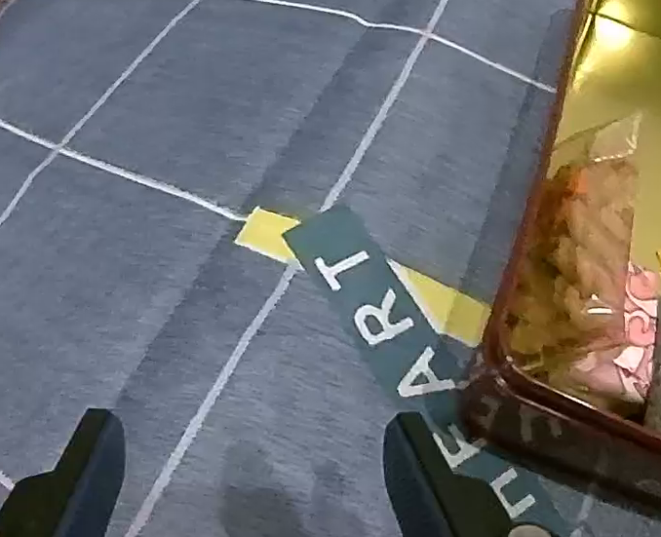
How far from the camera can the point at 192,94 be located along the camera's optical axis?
25.4cm

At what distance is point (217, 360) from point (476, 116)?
14.6cm

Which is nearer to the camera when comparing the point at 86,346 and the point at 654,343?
the point at 654,343

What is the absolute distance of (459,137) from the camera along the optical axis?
0.24 meters

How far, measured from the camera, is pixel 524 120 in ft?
0.80

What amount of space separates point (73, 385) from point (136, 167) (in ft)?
0.31

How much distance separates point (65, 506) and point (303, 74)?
218 millimetres

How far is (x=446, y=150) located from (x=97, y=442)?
7.13 inches

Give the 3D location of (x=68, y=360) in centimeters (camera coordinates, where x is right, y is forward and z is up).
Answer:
(-9.1, 19.3, -3.3)

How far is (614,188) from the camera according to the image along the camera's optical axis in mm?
177

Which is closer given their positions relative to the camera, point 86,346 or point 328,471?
point 328,471

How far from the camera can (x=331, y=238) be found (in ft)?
0.70

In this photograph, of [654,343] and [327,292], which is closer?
[654,343]

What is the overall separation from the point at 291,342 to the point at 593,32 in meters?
0.23

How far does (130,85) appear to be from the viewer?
0.26 meters

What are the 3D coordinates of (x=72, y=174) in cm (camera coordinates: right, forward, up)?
(-10.8, 23.4, 4.0)

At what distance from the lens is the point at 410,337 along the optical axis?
0.20 meters

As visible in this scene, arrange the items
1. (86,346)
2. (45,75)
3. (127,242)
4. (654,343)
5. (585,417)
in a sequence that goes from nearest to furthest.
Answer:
(585,417) → (654,343) → (86,346) → (127,242) → (45,75)

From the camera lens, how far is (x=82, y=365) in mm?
192

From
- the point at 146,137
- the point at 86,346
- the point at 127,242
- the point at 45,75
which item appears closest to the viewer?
the point at 86,346

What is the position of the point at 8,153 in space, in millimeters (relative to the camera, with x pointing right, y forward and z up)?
(-147, 242, 53)

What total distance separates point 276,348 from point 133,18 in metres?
0.20

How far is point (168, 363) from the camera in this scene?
192 mm
